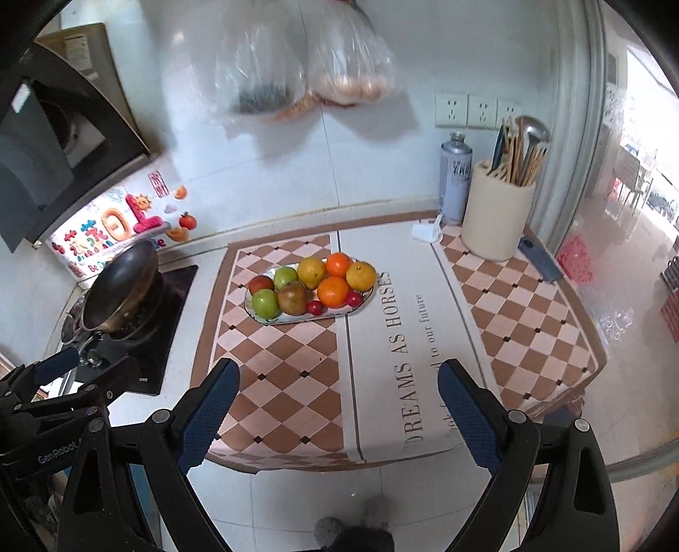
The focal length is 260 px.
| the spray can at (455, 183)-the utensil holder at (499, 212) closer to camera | The utensil holder. |
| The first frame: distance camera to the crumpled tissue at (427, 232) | 62.1 cm. |
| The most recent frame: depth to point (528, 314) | 43.5 cm. |
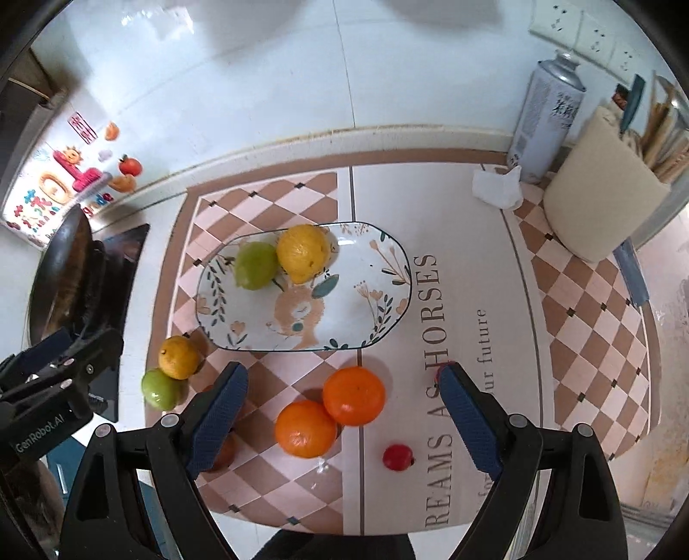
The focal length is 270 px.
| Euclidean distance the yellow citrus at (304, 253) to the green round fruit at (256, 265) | 6.1 cm. |
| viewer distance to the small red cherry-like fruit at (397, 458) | 22.9 cm. |
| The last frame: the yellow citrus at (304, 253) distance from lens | 28.1 cm. |
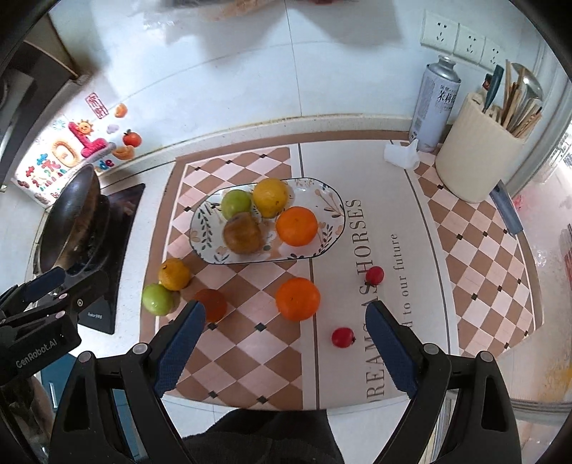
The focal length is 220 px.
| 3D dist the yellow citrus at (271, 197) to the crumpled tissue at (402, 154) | 31.5 cm. |
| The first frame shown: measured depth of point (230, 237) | 71.2 cm. |
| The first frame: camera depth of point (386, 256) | 60.2 cm. |
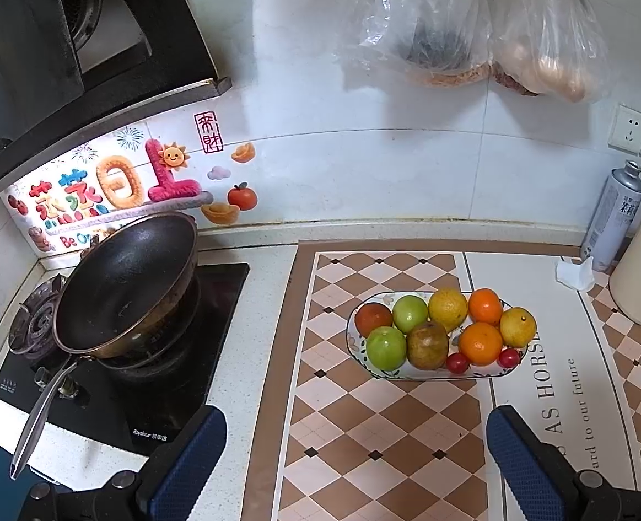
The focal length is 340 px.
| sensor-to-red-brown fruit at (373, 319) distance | 45.8 cm. |
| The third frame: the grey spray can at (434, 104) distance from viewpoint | 30.2 cm. |
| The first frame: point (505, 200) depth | 42.2 cm. |
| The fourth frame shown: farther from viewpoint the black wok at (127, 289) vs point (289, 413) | The black wok at (127, 289). |
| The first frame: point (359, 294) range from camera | 48.8 cm. |
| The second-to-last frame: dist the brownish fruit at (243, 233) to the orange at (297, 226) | 7.9 cm. |
